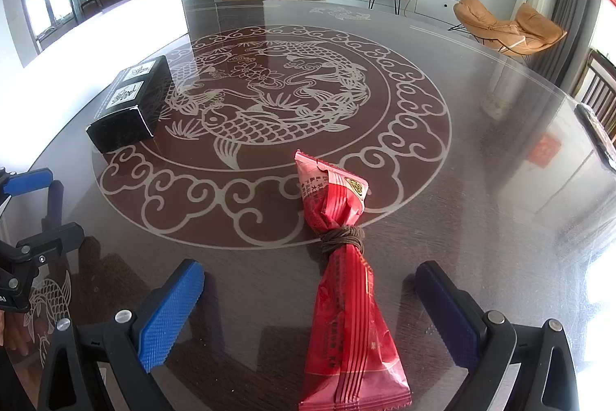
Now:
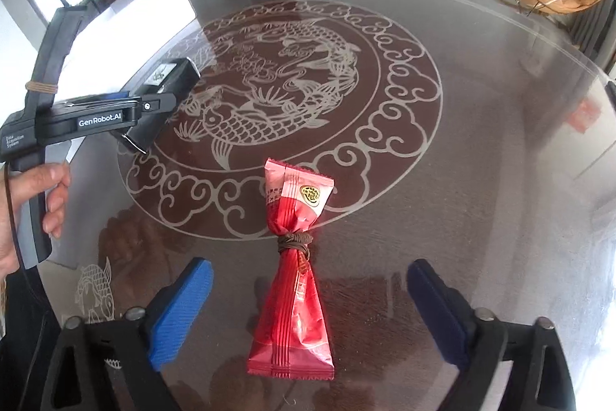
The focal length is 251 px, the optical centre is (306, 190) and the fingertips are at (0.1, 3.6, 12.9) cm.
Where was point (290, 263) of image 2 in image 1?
[353, 260]
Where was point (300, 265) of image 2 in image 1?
[363, 262]
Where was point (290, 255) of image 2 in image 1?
[349, 251]
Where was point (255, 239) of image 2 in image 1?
[278, 247]
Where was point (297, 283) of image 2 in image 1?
[368, 283]
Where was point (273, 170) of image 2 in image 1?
[306, 162]
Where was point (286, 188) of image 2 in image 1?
[332, 175]
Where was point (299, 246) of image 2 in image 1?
[356, 241]
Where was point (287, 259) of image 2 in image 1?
[347, 256]
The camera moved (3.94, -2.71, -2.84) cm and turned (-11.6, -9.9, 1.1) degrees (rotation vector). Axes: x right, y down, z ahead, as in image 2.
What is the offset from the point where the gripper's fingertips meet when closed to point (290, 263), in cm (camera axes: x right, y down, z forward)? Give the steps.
In image 1: (353, 260)
Lens distortion: small
With the camera's turn undone = (353, 260) rotated by (11.6, 9.9, -1.1) degrees = (398, 208)
Disparity in x = 398 - 290 = 108 px
Pixels from centre = 398 - 306 = 92 px
Depth = (focal length * move right - pixels from centre * move ahead) / disparity = (251 * 3.94 - 92 * (-2.84)) / 108 = (988.94 - (-261.28)) / 108 = 1250.22 / 108 = 11.6 cm
Right of the camera = (x - centre x) * depth / focal length = (290 - 306) * 11.6 / 251 = -0.7 cm
Down from the camera = (y - centre y) * depth / focal length = (263 - 190) * 11.6 / 251 = 3.4 cm
From the fingertips = (right, down, depth) - fingertips = (-0.7, 3.4, 11.6) - (0.1, 3.6, 12.9) = (-0.8, -0.2, -1.3) cm
Would the fingertips close on that exact spot? yes
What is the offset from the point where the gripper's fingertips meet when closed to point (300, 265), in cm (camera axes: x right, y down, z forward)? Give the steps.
In image 1: (363, 262)
Lens distortion: small
With the camera's turn undone = (363, 262) rotated by (11.6, 9.9, -1.1) degrees = (409, 210)
Disparity in x = 409 - 300 = 109 px
Pixels from centre = 409 - 306 = 103 px
Depth = (focal length * move right - pixels from centre * move ahead) / disparity = (251 * 3.94 - 103 * (-2.84)) / 109 = (988.94 - (-292.52)) / 109 = 1281.46 / 109 = 11.8 cm
Right of the camera = (x - centre x) * depth / focal length = (300 - 306) * 11.8 / 251 = -0.3 cm
Down from the camera = (y - centre y) * depth / focal length = (265 - 190) * 11.8 / 251 = 3.5 cm
From the fingertips = (right, down, depth) - fingertips = (-0.3, 3.5, 11.8) - (0.1, 3.6, 12.9) = (-0.4, -0.1, -1.1) cm
Would the fingertips close on that exact spot? yes
